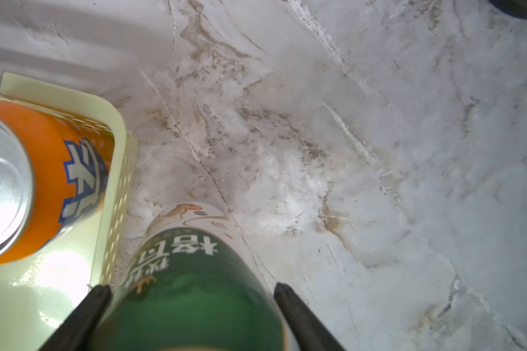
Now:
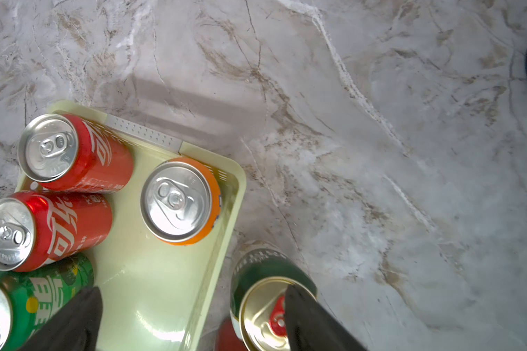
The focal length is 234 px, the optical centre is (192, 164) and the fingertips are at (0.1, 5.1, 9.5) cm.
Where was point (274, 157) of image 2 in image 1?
[189, 94]
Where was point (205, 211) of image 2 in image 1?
[25, 195]
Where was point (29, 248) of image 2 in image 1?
out of view
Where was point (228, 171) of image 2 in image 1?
[98, 118]
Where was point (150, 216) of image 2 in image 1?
out of view
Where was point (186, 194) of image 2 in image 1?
out of view
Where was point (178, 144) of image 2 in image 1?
out of view
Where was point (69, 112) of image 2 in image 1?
out of view
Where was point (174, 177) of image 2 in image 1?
out of view
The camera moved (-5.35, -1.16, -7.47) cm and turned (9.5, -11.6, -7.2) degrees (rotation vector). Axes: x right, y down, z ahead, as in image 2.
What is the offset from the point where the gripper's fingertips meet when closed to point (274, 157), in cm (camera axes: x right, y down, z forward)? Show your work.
Same point in image 1: (189, 94)
Lens distortion: small
Without the rotation = (189, 94) rotated by (-9.5, 11.6, 7.2) degrees = (243, 137)
Parallax in x = 243 - 274 = -31 px
Pixels from centre = 243 - 192 = 51 px
Depth = (focal length * move right - pixels from centre * move ahead) / parallax = (234 * (-5.35) - 51 * (-7.47)) / (-31) = (-1251.9 - (-380.97)) / (-31) = -870.93 / (-31) = 28.1 cm
Right of the camera = (x - centre x) * depth / focal length = (274 - 192) * 28.1 / 234 = 9.8 cm
Down from the camera = (y - centre y) * depth / focal length = (157 - 164) * 28.1 / 234 = -0.8 cm
From the fingertips = (right, down, depth) - fingertips = (9.8, -0.8, 28.1) - (0.1, 5.1, 9.5) = (9.7, -5.9, 18.6) cm
Would closing now pinch that exact spot? no
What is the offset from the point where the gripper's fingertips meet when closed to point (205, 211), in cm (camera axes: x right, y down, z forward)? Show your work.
Same point in image 1: (25, 195)
Lens distortion: small
Without the rotation = (25, 195) rotated by (-9.5, 11.6, 7.2) degrees = (80, 213)
Parallax in x = 80 - 205 = -125 px
Pixels from centre = 80 - 192 = -112 px
Depth = (focal length * move right - pixels from centre * move ahead) / parallax = (234 * (-5.35) - (-112) * (-7.47)) / (-125) = (-1251.9 - 836.64) / (-125) = -2088.54 / (-125) = 16.7 cm
Right of the camera ≈ 0.9 cm
Down from the camera ≈ 3.2 cm
From the fingertips = (right, down, depth) - fingertips = (0.9, 3.2, 16.7) - (0.1, 5.1, 9.5) = (0.8, -1.9, 7.2) cm
Would closing now pinch that exact spot? no
